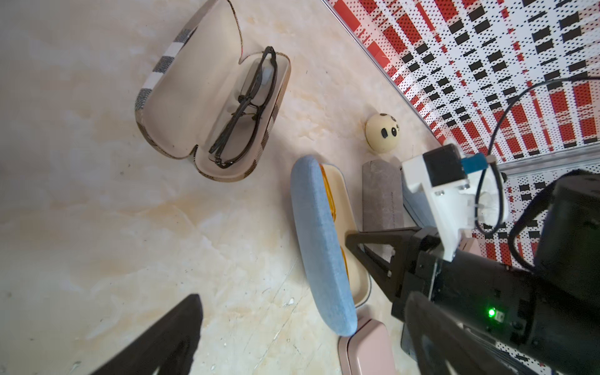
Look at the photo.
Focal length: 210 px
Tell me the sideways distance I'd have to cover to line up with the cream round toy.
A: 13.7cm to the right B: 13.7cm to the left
A
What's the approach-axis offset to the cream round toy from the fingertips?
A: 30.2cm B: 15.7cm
A
